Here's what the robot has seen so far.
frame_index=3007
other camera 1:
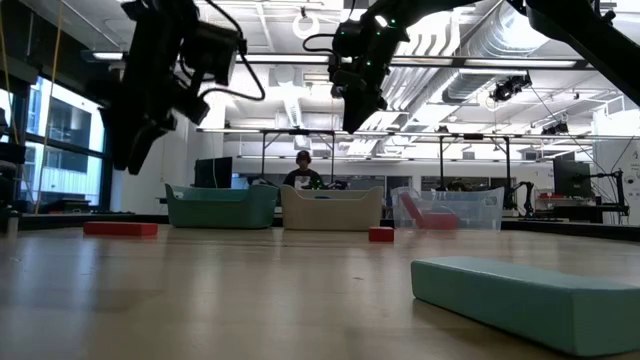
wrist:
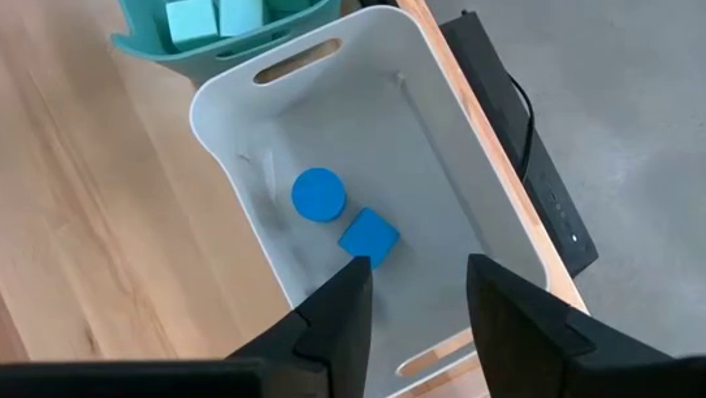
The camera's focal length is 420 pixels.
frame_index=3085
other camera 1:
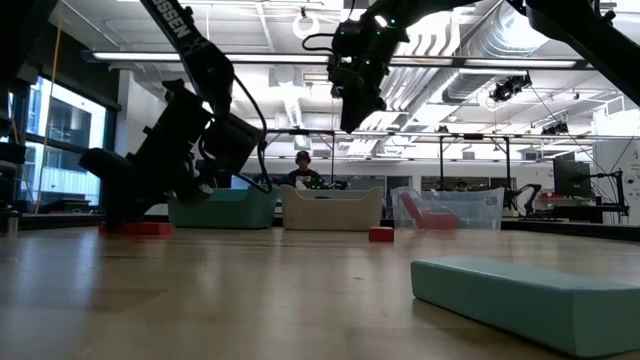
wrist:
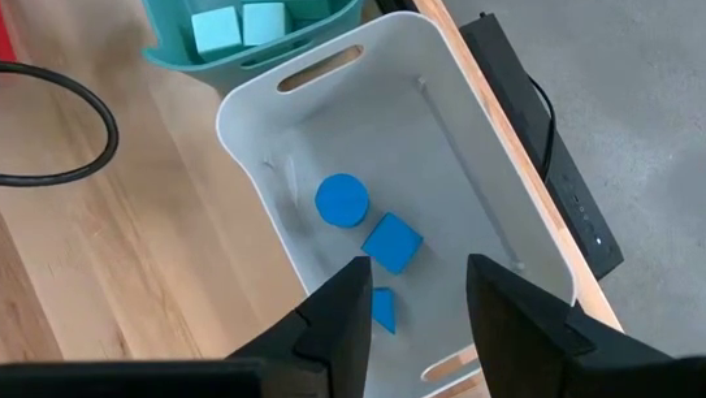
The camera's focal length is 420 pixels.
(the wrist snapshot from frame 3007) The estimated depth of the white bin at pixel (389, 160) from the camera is 314 millimeters.
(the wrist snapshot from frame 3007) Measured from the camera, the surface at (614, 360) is 55 millimeters away.
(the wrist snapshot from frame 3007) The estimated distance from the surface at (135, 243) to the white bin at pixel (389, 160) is 193 millimeters.
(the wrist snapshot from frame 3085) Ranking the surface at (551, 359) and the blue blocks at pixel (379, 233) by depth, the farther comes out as the blue blocks at pixel (379, 233).
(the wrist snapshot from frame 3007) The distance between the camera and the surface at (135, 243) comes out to 313 millimeters.
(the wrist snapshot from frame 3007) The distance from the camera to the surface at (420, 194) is 311 millimeters.
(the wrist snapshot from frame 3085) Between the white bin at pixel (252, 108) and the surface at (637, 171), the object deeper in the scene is the surface at (637, 171).
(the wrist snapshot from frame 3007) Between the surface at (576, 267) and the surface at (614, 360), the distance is 1090 millimeters.
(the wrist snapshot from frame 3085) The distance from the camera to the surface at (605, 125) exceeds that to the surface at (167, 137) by 805 millimeters.
